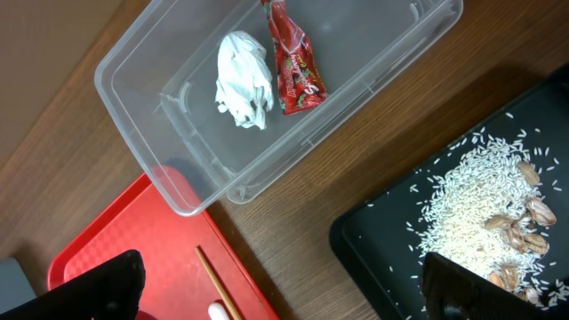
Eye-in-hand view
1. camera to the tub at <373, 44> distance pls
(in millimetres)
303
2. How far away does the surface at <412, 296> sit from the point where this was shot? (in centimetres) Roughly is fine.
29
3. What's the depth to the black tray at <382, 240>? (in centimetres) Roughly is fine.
30
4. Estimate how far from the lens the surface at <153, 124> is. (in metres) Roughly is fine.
0.32
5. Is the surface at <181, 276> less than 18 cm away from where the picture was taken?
nope
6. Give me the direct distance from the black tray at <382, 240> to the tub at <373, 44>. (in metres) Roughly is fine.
0.21
